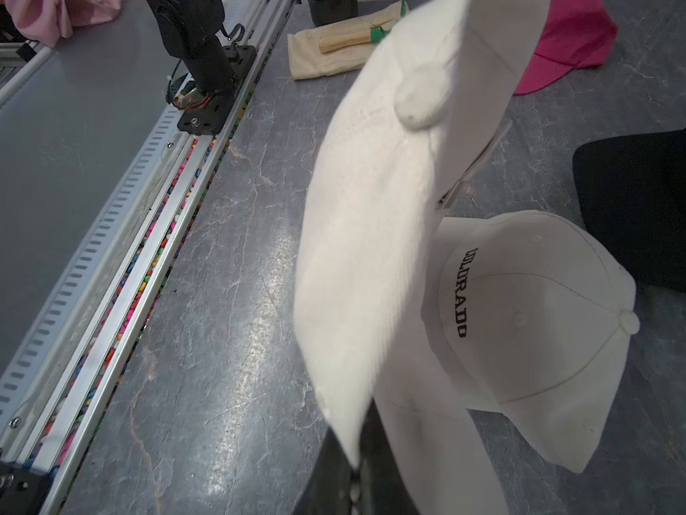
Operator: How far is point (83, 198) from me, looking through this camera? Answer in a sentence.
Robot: Along the camera's viewing axis, point (83, 198) is 43.3 cm out.
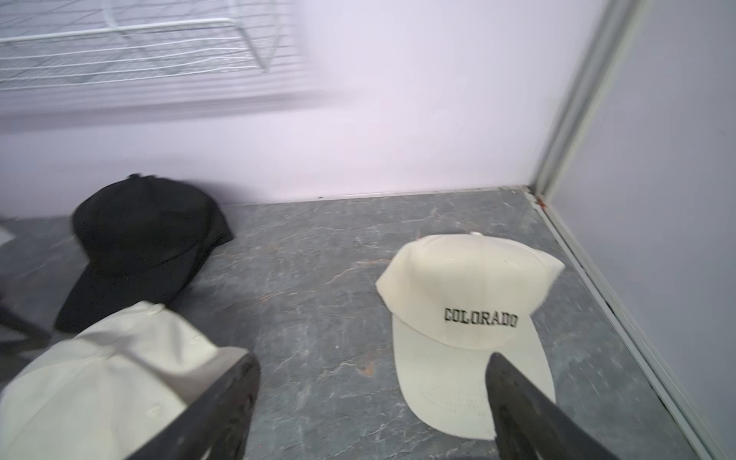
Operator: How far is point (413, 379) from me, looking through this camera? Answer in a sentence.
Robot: Along the camera's viewing axis, point (413, 379) is 29.8 cm out.
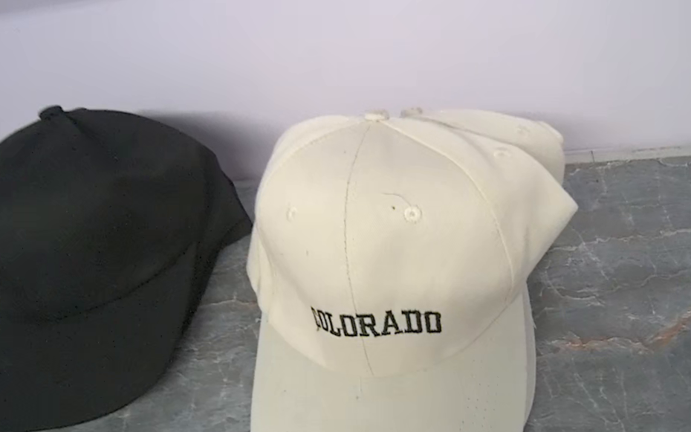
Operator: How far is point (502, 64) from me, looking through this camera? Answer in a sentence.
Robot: Along the camera's viewing axis, point (502, 64) is 37.2 cm out.
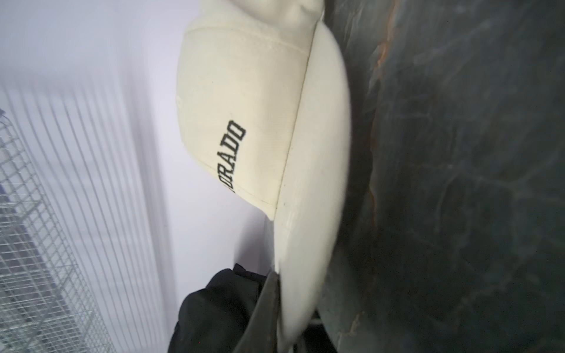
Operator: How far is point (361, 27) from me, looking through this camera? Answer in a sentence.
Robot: Along the camera's viewing axis, point (361, 27) is 9.3 cm out.
